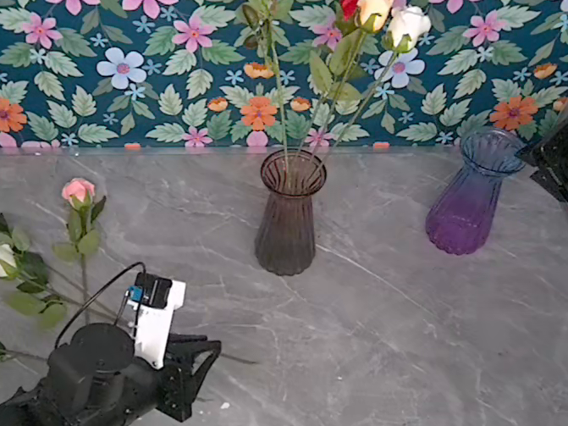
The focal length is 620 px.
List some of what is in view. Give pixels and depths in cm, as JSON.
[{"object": "small pink rose stem", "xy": [82, 243], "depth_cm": 106.6}]
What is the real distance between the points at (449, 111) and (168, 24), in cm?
55.8
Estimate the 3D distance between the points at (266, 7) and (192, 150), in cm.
45.1
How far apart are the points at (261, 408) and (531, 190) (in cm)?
67.3
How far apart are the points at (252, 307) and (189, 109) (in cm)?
41.0
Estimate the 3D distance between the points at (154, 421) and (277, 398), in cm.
18.1
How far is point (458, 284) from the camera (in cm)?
102.7
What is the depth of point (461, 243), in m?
1.052
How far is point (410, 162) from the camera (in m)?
1.213
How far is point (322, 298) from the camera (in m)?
1.020
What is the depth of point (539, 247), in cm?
108.3
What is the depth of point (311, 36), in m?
1.066
